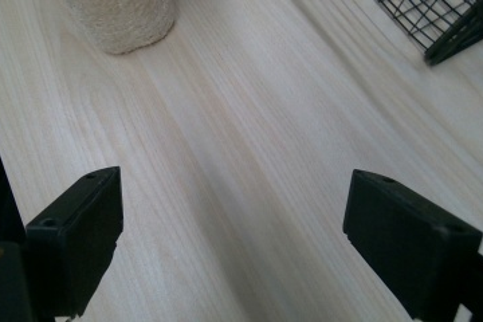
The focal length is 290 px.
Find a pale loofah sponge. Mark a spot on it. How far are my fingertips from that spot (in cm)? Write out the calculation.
Where the fingertips would meet: pixel (227, 177), depth: about 11.2 cm
Pale loofah sponge: pixel (125, 23), depth: about 16.5 cm
Forward = object depth - fingertip depth = 16.5 - 11.2 = 5.3 cm
Right of the fingertips: about -5.4 cm
Down from the fingertips: about -8.5 cm
Total distance = sqrt(forward^2 + right^2 + down^2) = sqrt(5.3^2 + (-5.4)^2 + (-8.5)^2) = 11.4 cm
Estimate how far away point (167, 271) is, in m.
0.154
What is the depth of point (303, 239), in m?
0.148
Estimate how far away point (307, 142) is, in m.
0.158
